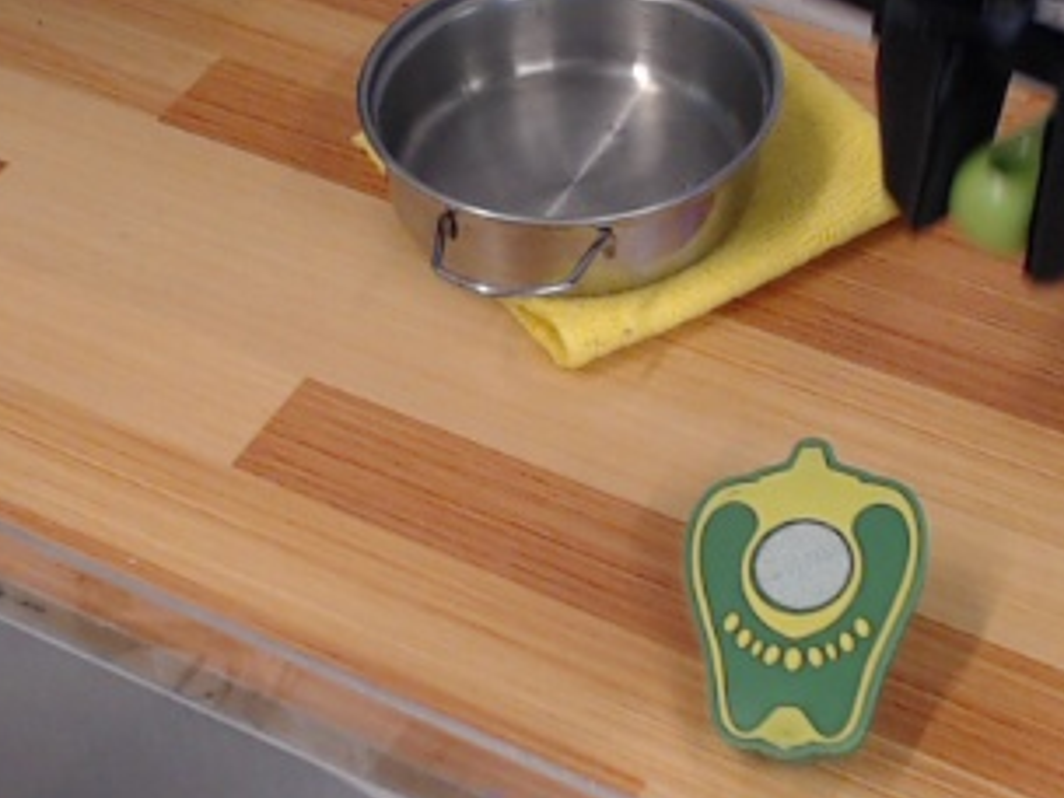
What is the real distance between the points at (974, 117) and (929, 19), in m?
0.035
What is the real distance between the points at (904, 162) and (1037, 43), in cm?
3.8
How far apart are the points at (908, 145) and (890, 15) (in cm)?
2.8
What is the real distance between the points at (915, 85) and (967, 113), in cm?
2.0
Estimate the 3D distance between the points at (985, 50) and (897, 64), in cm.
1.7
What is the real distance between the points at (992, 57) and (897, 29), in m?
0.019
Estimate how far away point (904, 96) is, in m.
0.413
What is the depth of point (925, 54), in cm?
40.4
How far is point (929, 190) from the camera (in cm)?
42.6
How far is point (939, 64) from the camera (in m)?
0.403
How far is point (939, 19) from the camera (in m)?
0.403
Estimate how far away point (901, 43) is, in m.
0.407
